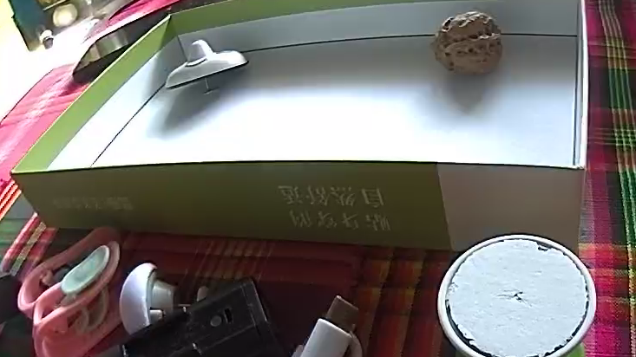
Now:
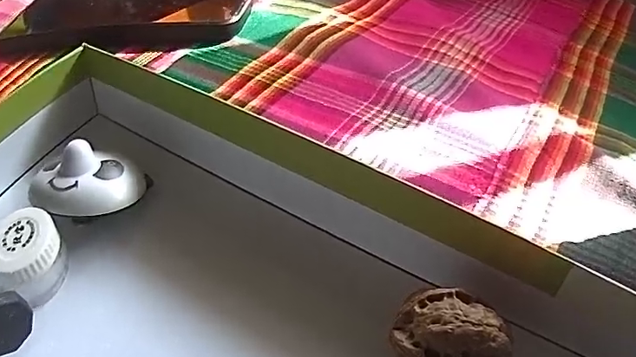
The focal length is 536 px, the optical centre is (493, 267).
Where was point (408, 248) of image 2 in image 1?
[417, 16]
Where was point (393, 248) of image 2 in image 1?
[409, 21]
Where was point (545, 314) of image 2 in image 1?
[505, 14]
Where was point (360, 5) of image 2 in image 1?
out of view
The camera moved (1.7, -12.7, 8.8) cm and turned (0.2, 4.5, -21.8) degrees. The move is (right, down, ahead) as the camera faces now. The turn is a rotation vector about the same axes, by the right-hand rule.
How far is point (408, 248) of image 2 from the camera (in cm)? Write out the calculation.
Same point in image 1: (417, 16)
Lens distortion: too large to triangulate
Depth ≈ 15.4 cm
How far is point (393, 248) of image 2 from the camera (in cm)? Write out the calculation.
Same point in image 1: (409, 21)
Lens distortion: too large to triangulate
Depth ≈ 15.6 cm
